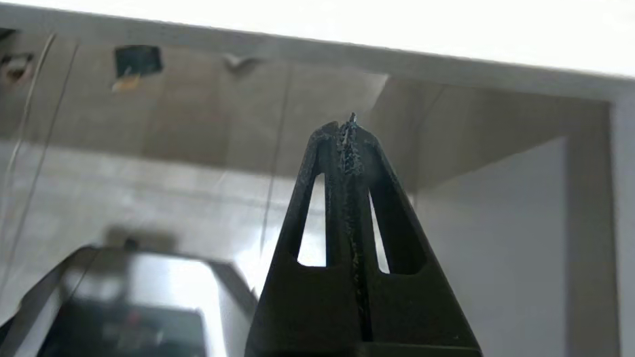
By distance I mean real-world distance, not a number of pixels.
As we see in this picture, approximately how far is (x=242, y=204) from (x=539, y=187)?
0.773m

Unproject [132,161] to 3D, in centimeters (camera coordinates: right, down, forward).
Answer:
(-48.2, -4.3, 111.4)

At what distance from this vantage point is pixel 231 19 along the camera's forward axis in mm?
276

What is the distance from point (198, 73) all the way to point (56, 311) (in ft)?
2.244

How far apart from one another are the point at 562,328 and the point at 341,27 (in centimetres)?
32.8

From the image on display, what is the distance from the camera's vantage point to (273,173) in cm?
111.8

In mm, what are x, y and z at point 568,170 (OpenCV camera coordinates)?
(225, -7, 398)

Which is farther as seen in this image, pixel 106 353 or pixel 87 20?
pixel 106 353

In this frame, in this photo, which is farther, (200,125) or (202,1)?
(200,125)

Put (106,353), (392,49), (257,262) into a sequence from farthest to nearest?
(257,262)
(106,353)
(392,49)

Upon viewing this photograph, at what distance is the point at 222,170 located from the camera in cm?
111.7

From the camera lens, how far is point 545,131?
436 mm

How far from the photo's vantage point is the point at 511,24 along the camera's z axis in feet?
0.912

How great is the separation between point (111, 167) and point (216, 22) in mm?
960

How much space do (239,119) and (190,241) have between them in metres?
0.340

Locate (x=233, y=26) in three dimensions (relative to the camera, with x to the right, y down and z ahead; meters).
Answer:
(-0.054, -0.098, 0.275)

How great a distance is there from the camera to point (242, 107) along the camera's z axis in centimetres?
115.8

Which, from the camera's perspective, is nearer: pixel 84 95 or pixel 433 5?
pixel 433 5

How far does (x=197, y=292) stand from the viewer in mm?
814

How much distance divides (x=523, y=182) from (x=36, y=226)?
1.100m

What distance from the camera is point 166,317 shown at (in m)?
0.798

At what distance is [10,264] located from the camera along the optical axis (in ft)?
3.398

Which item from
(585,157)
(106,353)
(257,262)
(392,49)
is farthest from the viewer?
(257,262)
